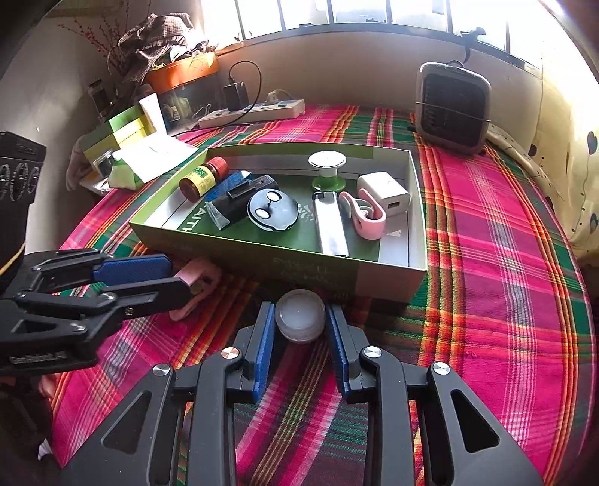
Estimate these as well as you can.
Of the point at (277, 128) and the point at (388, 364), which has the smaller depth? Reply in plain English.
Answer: Of the point at (277, 128) and the point at (388, 364), the one in front from the camera's view is the point at (388, 364).
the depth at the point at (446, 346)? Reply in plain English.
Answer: The range from the camera to the point at (446, 346) is 10.9 centimeters.
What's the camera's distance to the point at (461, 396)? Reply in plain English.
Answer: From where the picture was taken, the point at (461, 396) is about 4.9 centimeters away.
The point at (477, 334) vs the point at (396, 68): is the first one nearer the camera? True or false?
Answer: True
